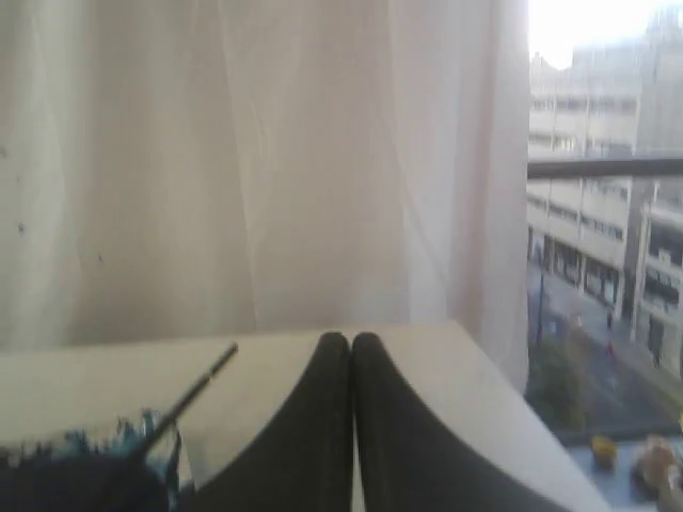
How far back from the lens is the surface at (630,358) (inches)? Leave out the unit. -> 90.7
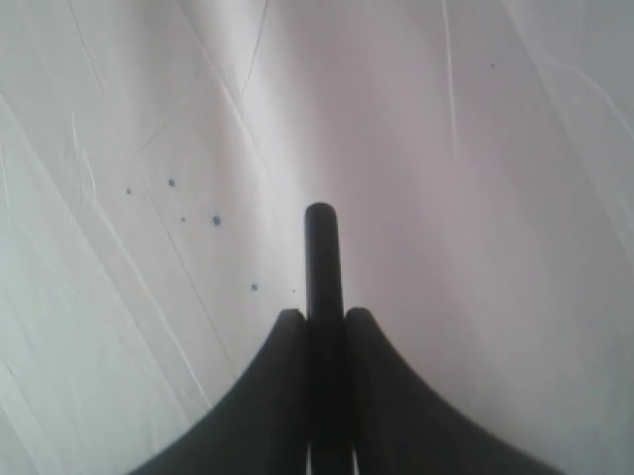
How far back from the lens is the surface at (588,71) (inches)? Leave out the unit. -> 13.5
